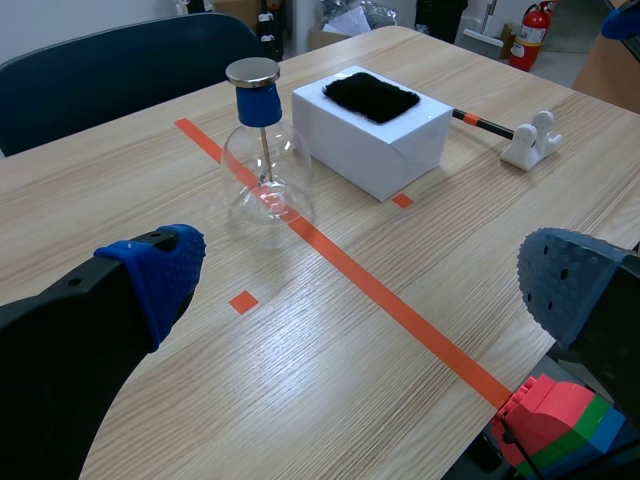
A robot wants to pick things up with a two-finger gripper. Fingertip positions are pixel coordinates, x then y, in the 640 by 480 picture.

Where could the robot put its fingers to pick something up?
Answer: [[511, 131], [565, 141]]

